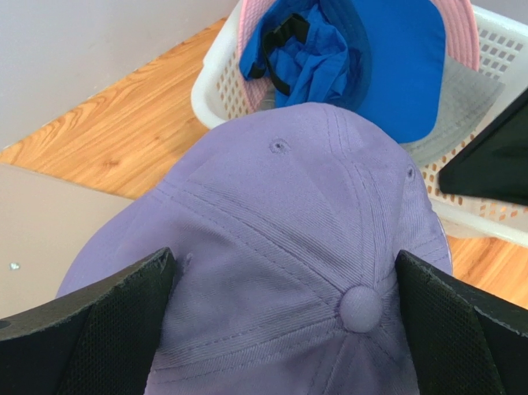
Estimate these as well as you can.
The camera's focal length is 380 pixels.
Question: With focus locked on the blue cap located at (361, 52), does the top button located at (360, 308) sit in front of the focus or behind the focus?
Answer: in front of the focus

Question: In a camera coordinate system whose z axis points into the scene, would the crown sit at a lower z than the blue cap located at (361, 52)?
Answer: yes

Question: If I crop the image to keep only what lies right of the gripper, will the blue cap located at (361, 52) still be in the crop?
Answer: yes

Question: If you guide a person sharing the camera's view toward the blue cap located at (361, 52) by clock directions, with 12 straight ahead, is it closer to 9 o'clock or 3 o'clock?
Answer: 3 o'clock

